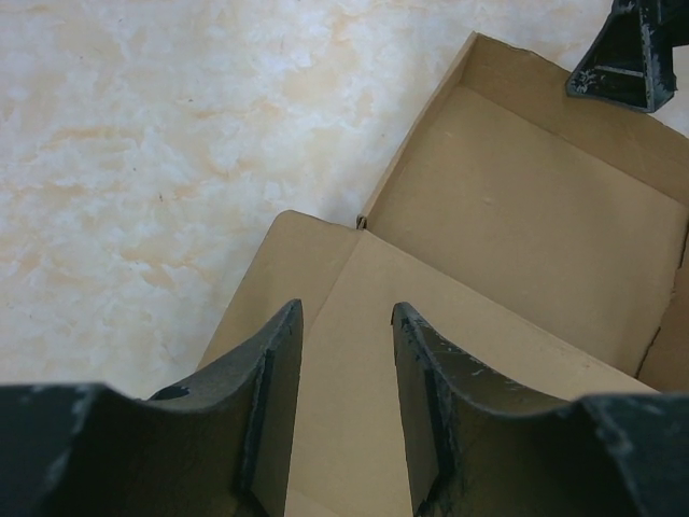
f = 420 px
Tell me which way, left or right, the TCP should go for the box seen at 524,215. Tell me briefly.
right
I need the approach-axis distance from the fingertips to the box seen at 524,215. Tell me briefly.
17.9 centimetres forward.
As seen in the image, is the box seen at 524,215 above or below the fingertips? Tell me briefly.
The box seen at 524,215 appears above the fingertips in the image.
